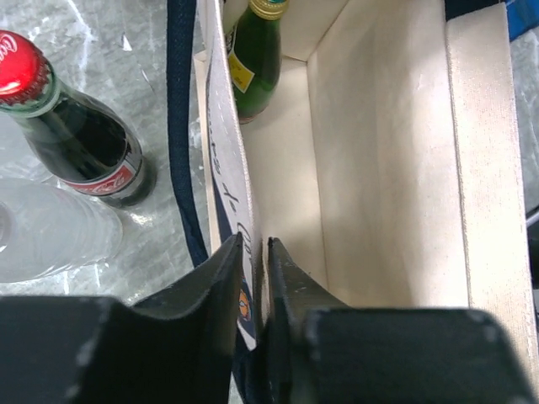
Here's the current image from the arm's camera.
Horizontal alignment with the navy strap seen at x=180, y=23 requires moving which way, left or right? Answer: Left.
Is the canvas bag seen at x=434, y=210 at a distance of less than 20 cm from the tips of the gripper fingers? (Y/N) Answer: Y.
How far does the red-capped cola bottle sit from the gripper fingertips? Answer: 11.4 cm.
What distance along the pointing axis separates the jaws from the navy strap seen at x=180, y=23? Answer: 10.6 cm.
